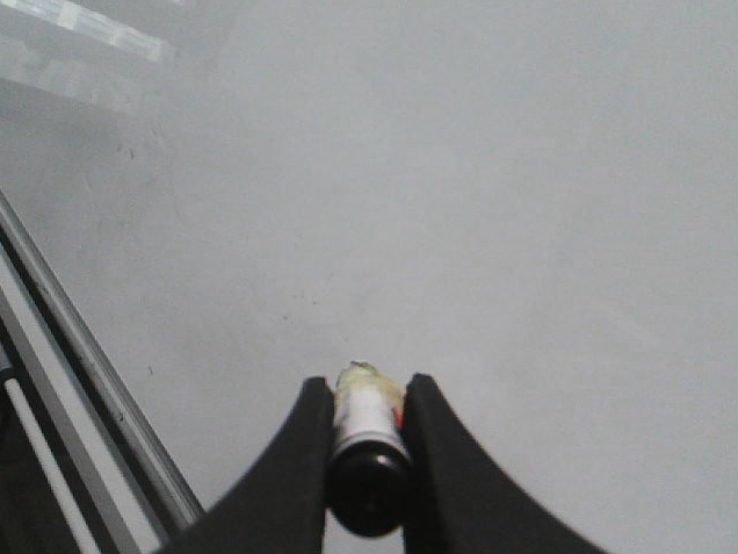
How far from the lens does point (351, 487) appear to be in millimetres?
87

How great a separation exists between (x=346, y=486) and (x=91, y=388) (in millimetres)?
345

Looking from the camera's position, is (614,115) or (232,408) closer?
(614,115)

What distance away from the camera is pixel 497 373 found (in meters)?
0.214

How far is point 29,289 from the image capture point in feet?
1.482

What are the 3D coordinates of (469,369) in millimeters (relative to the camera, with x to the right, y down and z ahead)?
(39, 36, 221)

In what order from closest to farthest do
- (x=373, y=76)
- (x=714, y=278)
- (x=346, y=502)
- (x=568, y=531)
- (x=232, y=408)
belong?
(x=568, y=531)
(x=346, y=502)
(x=714, y=278)
(x=373, y=76)
(x=232, y=408)

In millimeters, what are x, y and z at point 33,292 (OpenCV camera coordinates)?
(-259, 11, 445)

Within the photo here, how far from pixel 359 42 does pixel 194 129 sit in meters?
0.125

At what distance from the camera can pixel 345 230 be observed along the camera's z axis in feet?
0.863

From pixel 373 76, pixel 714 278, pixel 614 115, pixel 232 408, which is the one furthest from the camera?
pixel 232 408

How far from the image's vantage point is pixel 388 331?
0.245 metres

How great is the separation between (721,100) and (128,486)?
1.203 ft

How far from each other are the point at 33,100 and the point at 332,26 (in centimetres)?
33.2

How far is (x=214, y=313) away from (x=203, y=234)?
0.047 m

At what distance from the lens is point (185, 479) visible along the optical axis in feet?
1.042

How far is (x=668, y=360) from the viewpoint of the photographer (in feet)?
0.595

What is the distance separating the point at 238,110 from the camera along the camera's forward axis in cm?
31.5

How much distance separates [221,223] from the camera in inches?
12.44

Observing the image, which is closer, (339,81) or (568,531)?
(568,531)

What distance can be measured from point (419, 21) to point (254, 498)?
0.226 m

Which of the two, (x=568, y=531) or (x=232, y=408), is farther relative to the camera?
(x=232, y=408)

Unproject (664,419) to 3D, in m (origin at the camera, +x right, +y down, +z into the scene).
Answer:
(0.093, 0.045, 0.181)
